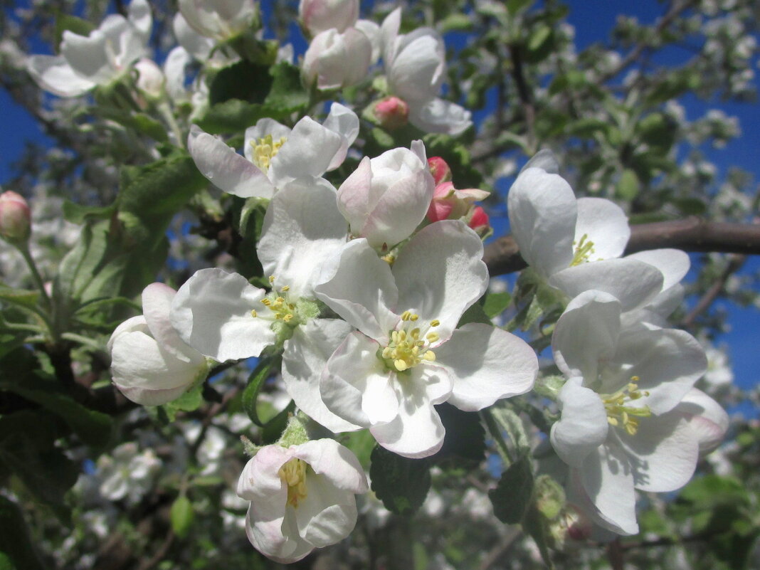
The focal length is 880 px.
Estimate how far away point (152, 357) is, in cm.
15.7
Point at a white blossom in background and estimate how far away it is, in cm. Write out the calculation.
Position in the image: (625, 409)
Edges: (614, 297), (637, 529)
Apparent size = √((637 − 614)² + (529 − 297)²) = 233 px
Actual size ≈ 4.4 cm
Distance from the camera = focal length × actual size / apparent size = 880 × 4.4 / 233 = 16.6 cm
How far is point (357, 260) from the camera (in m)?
0.152
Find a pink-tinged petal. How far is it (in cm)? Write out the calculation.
Position in the image: (442, 275)
Edges: (435, 331), (454, 220)
Apparent size = √((454 − 435)² + (331 − 220)²) = 113 px
Actual size ≈ 2.0 cm
Distance from the camera = focal length × actual size / apparent size = 880 × 2.0 / 113 = 15.6 cm
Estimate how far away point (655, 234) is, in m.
0.199
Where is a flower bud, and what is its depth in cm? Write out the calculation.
Position in the image: (388, 196)
Edges: (357, 236), (423, 146)
Apparent size = √((423 − 357)² + (236 − 146)²) = 112 px
Actual size ≈ 1.9 cm
Distance from the camera = focal length × actual size / apparent size = 880 × 1.9 / 112 = 14.9 cm
